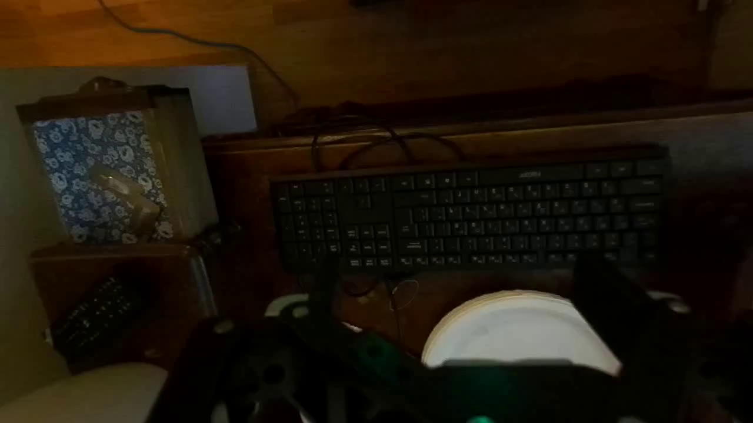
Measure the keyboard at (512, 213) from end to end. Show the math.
Actual size ~ 43.6 cm
Edge pixels: (275, 228), (662, 205)
Size in the image = sqrt((662 - 275)**2 + (228 - 205)**2) = 388 px
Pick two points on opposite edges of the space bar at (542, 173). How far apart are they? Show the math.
Actual size ~ 10.6 cm
Edge pixels: (479, 177), (583, 171)
Size in the image = sqrt((583 - 479)**2 + (177 - 171)**2) = 104 px
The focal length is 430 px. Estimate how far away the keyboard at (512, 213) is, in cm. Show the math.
Distance from the camera = focal length * actual size / size in the image = 430 * 43.6 / 388 = 48.3 cm
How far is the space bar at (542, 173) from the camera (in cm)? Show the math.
Distance from the camera = focal length * actual size / size in the image = 430 * 10.6 / 104 = 43.8 cm
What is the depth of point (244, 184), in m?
0.566
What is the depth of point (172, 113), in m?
0.496
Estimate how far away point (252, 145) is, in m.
0.550
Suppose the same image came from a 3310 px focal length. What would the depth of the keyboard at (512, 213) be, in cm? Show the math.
Distance from the camera = focal length * actual size / size in the image = 3310 * 43.6 / 388 = 371.9 cm
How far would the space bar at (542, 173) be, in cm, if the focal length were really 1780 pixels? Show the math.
Distance from the camera = focal length * actual size / size in the image = 1780 * 10.6 / 104 = 181.4 cm
